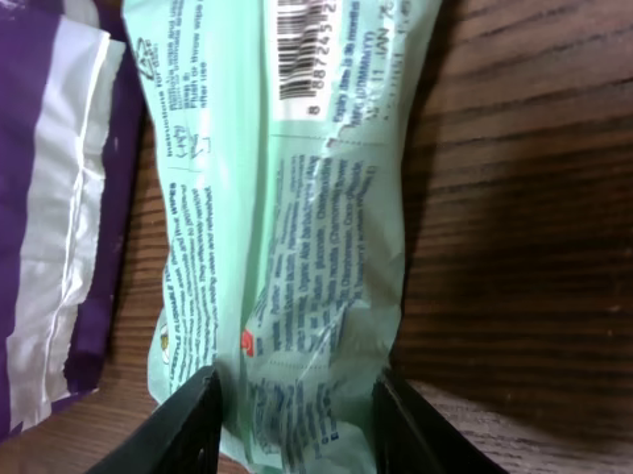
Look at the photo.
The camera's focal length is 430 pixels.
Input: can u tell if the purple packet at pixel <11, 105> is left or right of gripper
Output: left
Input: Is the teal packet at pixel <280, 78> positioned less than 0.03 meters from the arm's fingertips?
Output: no
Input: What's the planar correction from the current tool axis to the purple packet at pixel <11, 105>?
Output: 0.064 meters to the left, 0.058 meters up
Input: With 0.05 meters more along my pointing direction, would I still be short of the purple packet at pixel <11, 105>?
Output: no
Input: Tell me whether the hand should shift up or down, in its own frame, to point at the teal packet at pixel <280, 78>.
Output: up
